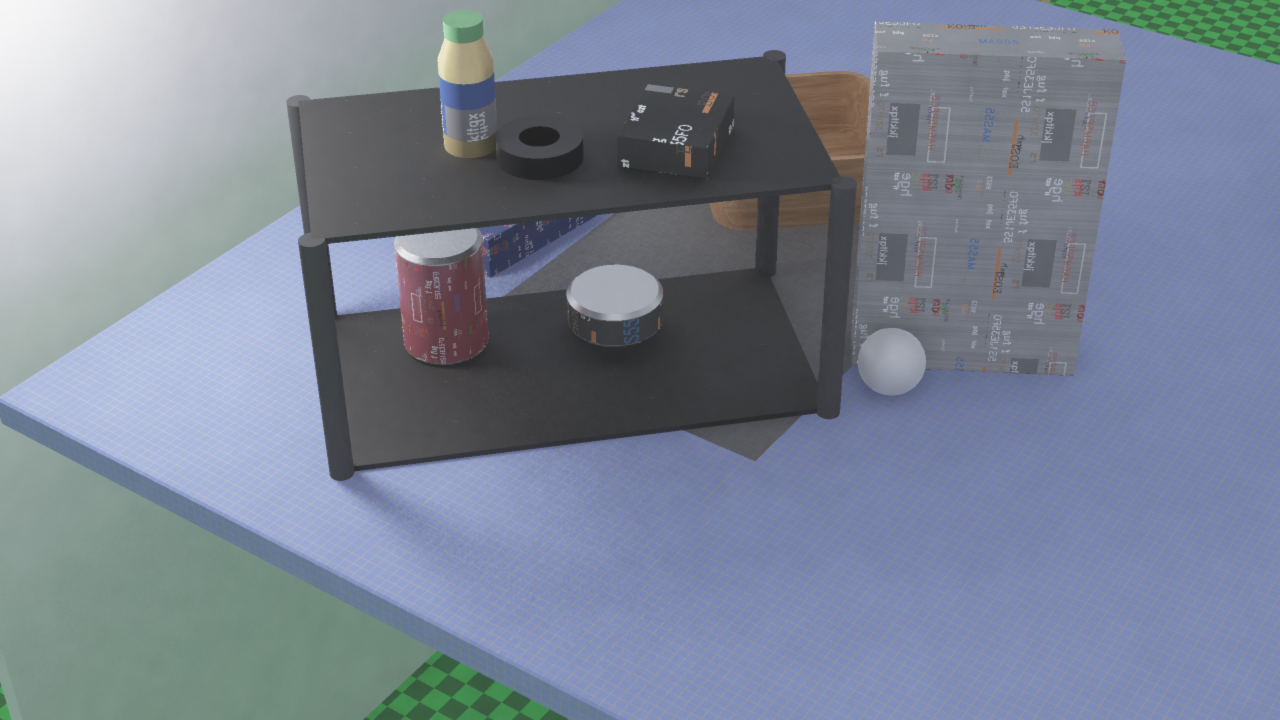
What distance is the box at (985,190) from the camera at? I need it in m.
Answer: 1.49 m
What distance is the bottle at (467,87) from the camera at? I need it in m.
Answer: 1.42 m
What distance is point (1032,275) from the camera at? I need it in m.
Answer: 1.53 m
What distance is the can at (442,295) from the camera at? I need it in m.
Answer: 1.55 m
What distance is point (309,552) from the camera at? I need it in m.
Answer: 1.42 m
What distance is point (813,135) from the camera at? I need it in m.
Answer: 1.48 m
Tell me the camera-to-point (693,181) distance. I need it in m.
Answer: 1.42 m
